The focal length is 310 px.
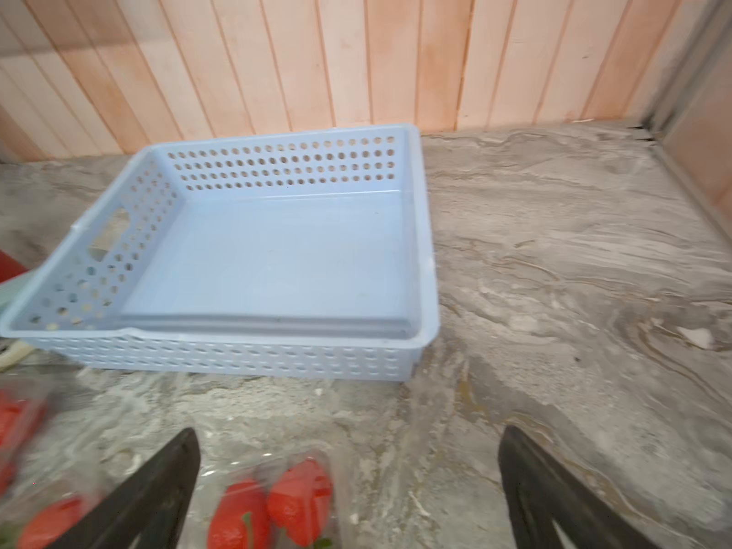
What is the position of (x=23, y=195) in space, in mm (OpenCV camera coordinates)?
(-644, -139, 544)

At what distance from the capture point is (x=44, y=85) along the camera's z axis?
1.659ft

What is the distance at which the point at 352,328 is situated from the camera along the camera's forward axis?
30.5cm

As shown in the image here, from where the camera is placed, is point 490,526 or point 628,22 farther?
point 628,22

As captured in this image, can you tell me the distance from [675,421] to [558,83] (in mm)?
418

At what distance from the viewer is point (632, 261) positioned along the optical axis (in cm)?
31.9

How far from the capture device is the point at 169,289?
35.9 centimetres

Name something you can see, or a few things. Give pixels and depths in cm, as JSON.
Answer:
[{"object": "strawberries", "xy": [291, 494], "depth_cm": 19.9}, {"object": "empty light-blue basket", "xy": [234, 351], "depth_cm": 24.2}]

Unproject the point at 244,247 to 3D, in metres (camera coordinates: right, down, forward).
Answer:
(-0.156, -0.033, 0.386)

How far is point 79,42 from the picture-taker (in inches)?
17.89

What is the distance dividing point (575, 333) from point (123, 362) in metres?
0.413

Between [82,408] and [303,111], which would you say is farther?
[303,111]

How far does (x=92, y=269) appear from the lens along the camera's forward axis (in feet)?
1.012

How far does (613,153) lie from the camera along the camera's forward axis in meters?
0.421

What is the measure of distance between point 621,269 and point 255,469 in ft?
1.239

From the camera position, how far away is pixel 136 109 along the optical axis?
1.715 feet

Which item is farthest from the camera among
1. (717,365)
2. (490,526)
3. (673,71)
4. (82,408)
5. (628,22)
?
(673,71)

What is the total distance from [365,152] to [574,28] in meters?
0.314
